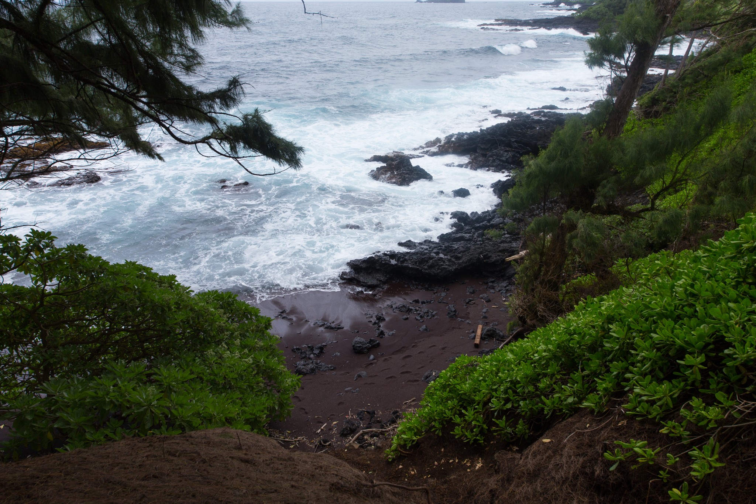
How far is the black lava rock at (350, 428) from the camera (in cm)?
564.8
